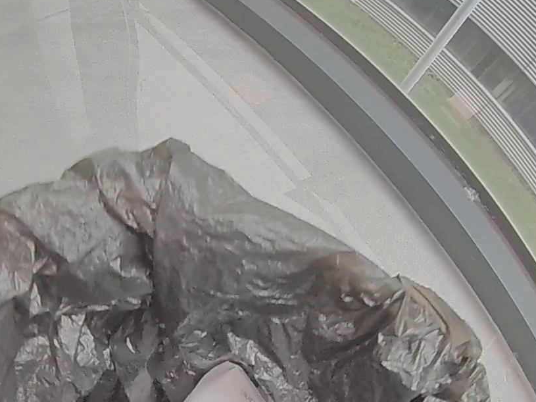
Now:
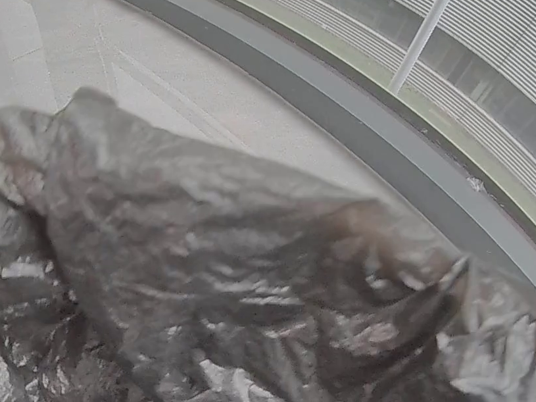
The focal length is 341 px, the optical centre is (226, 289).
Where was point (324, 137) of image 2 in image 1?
[336, 129]
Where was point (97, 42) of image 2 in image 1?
[126, 7]
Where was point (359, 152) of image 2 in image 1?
[366, 148]
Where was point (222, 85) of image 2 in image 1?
[245, 66]
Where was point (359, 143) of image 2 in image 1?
[367, 140]
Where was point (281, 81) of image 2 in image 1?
[302, 69]
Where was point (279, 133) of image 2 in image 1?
[294, 120]
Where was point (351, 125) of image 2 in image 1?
[362, 121]
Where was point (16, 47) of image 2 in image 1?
[45, 4]
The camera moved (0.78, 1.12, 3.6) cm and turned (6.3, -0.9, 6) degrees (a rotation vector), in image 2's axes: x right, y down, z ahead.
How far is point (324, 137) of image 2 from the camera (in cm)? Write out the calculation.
In image 1: (336, 129)
Lens distortion: too large to triangulate
Estimated depth ≈ 38.8 cm
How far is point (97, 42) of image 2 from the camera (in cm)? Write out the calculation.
In image 1: (126, 7)
Lens distortion: too large to triangulate
Estimated depth ≈ 43.2 cm
